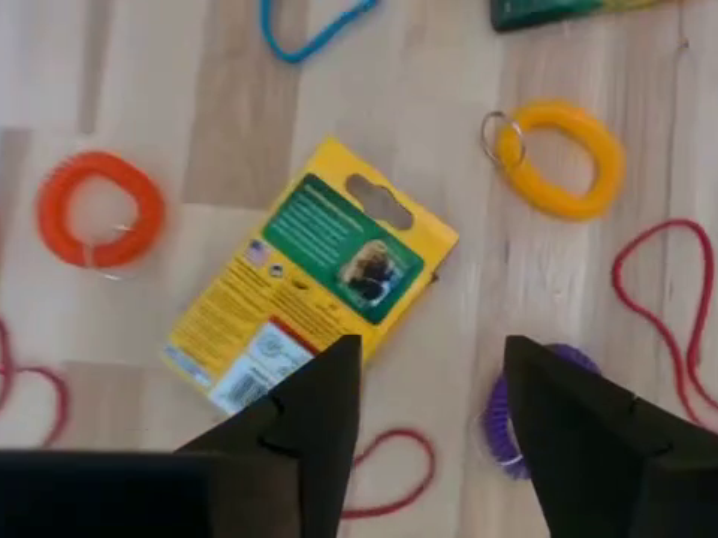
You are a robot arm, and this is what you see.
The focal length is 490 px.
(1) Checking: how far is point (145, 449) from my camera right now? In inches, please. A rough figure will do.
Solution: 8in
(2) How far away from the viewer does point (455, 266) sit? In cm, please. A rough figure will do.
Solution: 21cm
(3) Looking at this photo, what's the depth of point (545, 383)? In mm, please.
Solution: 81mm
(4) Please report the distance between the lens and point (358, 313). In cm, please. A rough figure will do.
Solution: 20cm
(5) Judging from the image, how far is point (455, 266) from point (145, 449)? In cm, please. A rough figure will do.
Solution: 15cm
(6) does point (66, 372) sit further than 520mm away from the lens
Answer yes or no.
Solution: No
